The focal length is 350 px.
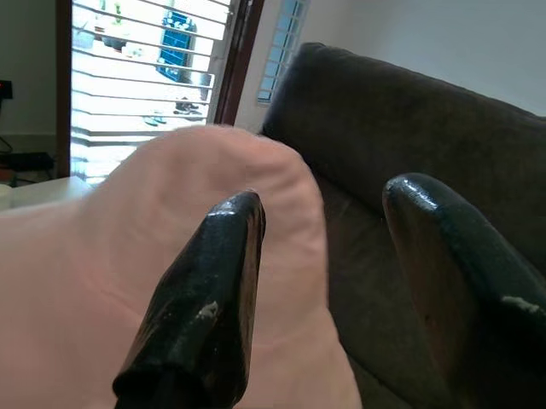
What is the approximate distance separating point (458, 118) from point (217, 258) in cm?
49.5

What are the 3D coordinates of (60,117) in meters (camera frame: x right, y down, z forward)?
(-0.618, -0.232, 0.983)

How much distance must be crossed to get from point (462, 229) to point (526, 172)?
17.52 inches

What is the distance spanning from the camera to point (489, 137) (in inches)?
17.37

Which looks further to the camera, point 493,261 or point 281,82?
point 281,82

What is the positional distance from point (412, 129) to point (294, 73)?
27.3cm

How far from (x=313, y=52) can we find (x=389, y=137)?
256 mm

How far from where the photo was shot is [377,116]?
51.8 cm

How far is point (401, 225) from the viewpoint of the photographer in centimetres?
8.7

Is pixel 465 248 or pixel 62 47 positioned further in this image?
pixel 62 47

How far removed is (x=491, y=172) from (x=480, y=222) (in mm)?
438

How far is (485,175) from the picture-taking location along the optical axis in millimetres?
435

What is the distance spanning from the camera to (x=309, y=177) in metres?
0.14

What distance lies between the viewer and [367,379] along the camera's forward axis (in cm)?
49.0

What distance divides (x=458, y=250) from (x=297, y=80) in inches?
24.93

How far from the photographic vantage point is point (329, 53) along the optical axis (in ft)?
2.06

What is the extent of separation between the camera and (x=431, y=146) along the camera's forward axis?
472 millimetres

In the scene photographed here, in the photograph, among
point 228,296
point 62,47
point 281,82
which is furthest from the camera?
point 62,47

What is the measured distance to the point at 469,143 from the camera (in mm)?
449

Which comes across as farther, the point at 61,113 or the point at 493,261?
the point at 61,113

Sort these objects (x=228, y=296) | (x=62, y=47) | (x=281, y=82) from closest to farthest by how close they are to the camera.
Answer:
(x=228, y=296) → (x=281, y=82) → (x=62, y=47)

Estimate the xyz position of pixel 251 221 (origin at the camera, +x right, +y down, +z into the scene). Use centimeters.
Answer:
(-0.5, 0.5, 7.2)

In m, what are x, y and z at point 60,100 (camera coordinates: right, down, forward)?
(-0.606, -0.275, 0.965)
